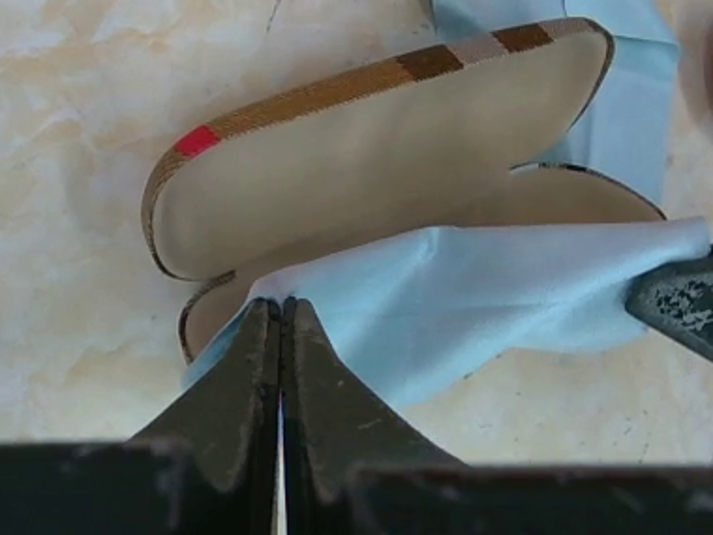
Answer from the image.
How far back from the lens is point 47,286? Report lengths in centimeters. 20.8
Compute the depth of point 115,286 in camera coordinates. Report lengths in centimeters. 21.6
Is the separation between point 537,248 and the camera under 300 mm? Yes
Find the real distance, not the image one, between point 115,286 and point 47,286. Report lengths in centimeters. 2.0
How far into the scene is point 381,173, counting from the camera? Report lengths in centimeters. 22.5
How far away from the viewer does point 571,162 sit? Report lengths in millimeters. 288
